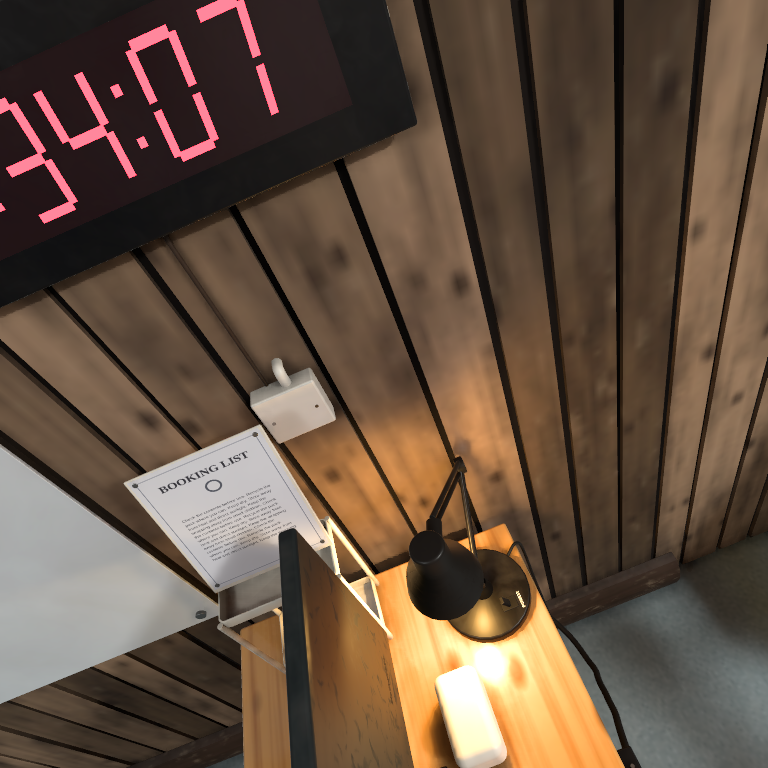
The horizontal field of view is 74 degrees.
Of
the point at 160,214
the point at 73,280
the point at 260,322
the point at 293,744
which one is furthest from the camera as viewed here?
the point at 260,322

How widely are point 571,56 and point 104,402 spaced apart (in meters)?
0.737

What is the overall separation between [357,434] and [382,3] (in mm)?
612

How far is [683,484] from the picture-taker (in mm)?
1267

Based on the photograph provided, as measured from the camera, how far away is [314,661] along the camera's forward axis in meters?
0.565

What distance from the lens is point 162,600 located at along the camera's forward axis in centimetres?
103.1

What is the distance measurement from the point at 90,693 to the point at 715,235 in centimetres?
161.8

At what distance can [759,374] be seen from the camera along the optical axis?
1046mm

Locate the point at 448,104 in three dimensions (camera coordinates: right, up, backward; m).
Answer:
(0.074, 0.320, -0.587)

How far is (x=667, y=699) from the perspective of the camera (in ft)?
4.508

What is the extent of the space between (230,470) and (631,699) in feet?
4.387

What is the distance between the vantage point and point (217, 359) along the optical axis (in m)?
0.731

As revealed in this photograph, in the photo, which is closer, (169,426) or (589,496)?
(169,426)

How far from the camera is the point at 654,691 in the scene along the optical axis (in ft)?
4.574

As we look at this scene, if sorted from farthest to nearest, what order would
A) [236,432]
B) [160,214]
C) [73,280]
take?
[236,432] > [73,280] > [160,214]

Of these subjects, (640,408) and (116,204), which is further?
(640,408)

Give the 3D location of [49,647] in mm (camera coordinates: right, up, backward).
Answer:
(-680, -536, -1043)

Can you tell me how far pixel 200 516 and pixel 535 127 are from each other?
697mm

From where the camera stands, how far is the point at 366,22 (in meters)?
0.476

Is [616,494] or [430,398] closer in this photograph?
[430,398]

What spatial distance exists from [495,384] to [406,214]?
0.357 metres

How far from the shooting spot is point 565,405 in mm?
979

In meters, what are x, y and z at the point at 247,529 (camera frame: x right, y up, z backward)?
(-0.208, -0.222, -0.782)
